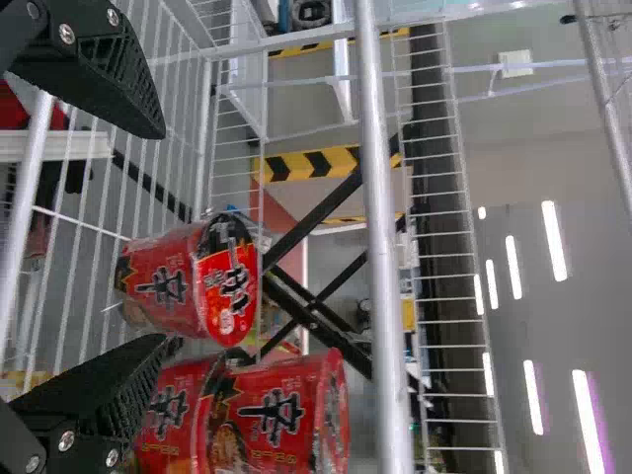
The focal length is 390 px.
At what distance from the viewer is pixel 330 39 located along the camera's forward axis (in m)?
0.60

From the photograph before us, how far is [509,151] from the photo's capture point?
1.59 m

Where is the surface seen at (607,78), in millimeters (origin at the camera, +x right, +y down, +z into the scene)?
(361, -197, 484)

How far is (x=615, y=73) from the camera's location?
1.587 feet

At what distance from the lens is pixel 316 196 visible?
1.97 m

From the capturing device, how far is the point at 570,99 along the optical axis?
149.7 cm

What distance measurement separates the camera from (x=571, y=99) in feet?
4.91

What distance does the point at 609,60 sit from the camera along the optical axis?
491 millimetres

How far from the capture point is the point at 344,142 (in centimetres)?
170.6

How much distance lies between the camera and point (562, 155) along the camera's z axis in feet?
5.29
